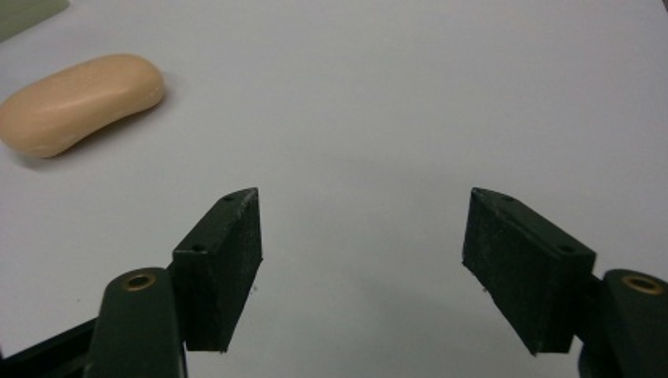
3D dist point (402, 205) to the soap at (79, 101): 0.182 m
how much farther point (300, 188) is than point (482, 334): 0.047 m
point (271, 24) distance to camera: 0.284 m
the soap at (79, 101) camera depth: 0.186 m
point (199, 139)-point (402, 205) closer to camera: Point (402, 205)
